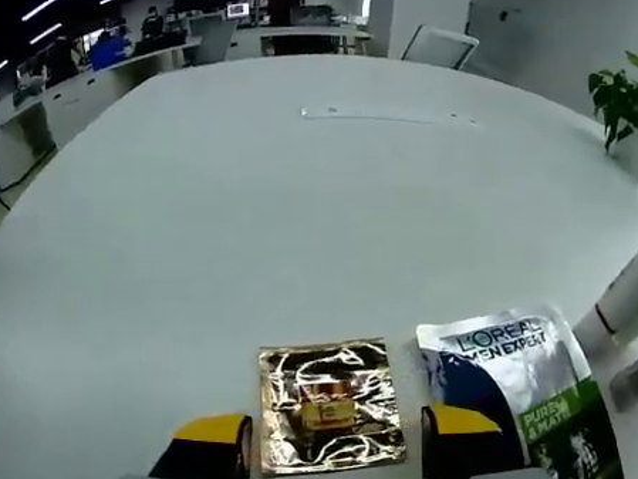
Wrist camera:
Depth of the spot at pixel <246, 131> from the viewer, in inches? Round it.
13in
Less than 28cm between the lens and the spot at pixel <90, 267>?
yes
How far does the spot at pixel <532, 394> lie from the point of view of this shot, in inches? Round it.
4in
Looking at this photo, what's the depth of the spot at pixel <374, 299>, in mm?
167mm
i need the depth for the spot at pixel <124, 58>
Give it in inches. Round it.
65in
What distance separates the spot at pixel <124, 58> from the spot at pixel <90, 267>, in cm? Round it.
245cm
